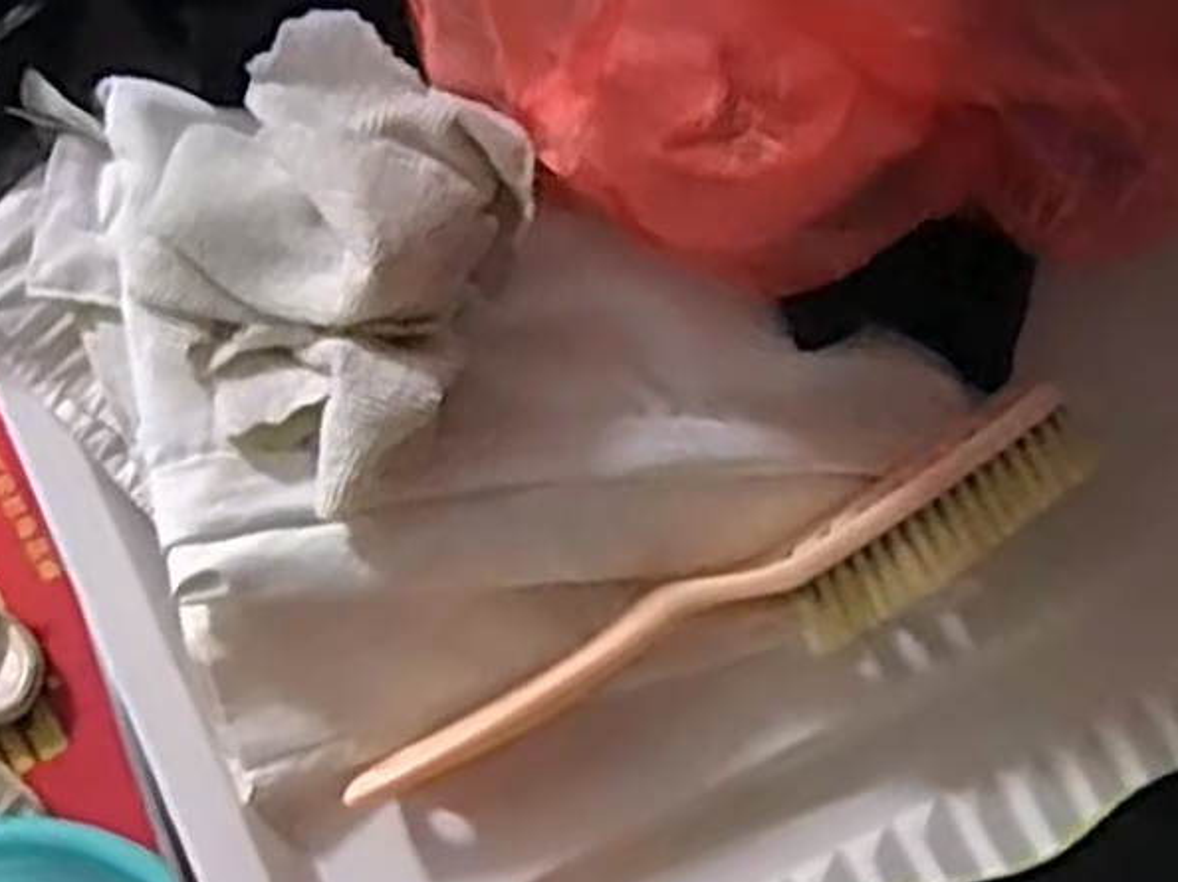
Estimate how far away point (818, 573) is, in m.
0.418
